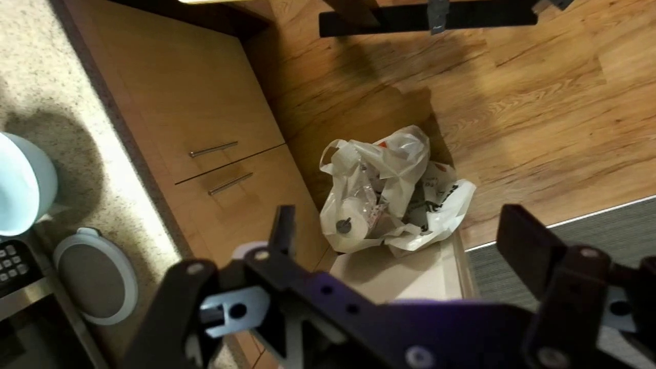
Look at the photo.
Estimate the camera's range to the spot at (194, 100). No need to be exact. The depth is 37 inches.
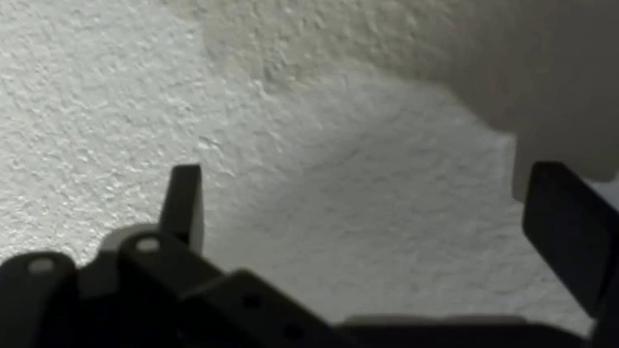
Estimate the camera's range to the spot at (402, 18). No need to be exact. The depth is 7 inches.
